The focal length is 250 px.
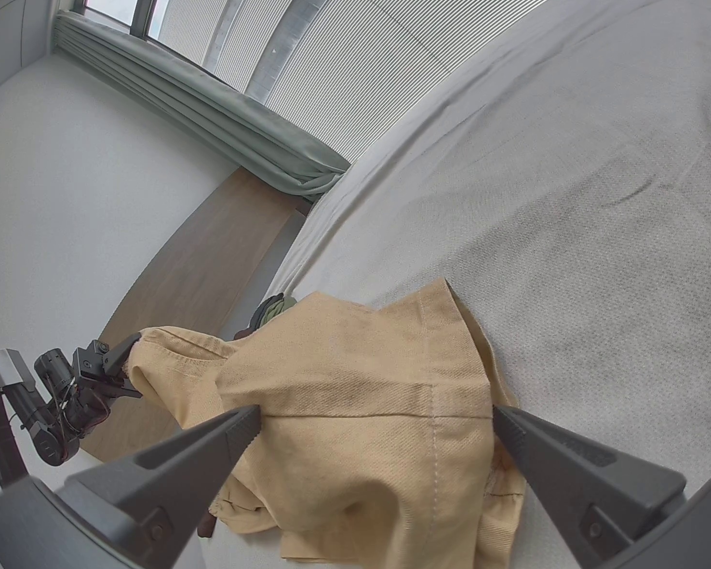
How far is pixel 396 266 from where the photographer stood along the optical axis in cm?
26.0

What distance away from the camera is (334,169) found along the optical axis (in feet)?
4.006

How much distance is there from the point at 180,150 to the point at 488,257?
5.174 feet

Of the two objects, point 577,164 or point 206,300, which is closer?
point 577,164

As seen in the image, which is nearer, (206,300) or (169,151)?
(206,300)

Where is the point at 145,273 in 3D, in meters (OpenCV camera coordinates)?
(-0.827, -0.043, 0.823)

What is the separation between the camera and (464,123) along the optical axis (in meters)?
0.316

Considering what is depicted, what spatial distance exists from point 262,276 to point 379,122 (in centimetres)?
89.5

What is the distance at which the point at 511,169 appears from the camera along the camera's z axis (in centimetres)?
17.9

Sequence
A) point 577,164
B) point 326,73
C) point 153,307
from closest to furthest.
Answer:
point 577,164, point 153,307, point 326,73

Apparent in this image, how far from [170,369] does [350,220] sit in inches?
16.81

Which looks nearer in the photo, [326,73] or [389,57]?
[389,57]

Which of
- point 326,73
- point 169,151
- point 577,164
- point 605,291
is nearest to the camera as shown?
point 605,291

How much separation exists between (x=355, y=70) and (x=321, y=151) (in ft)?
1.391

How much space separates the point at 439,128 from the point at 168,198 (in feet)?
3.963

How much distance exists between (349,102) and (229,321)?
109.9 centimetres

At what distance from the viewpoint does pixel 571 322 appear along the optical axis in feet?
0.301

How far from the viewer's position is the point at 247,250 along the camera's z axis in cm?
110.1

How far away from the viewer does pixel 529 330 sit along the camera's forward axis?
11.0cm

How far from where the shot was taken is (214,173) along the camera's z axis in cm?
117.4

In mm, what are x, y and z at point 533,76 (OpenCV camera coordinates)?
(228, -274, 217)

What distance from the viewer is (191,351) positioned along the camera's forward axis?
25.1 cm

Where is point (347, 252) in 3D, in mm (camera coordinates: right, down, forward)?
(-13, -55, 425)
